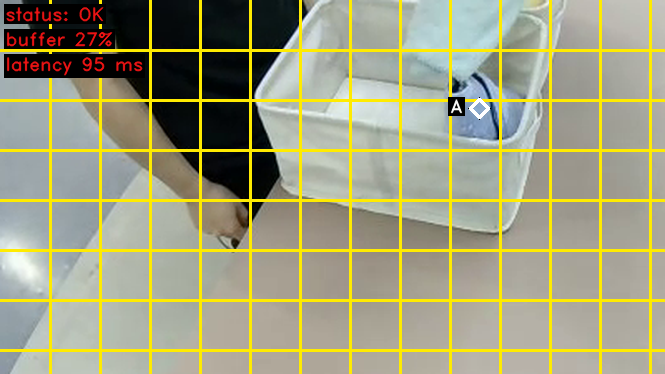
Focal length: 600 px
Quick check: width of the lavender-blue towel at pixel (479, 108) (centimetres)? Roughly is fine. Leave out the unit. 6
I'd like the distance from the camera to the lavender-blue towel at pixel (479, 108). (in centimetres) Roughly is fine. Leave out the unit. 55
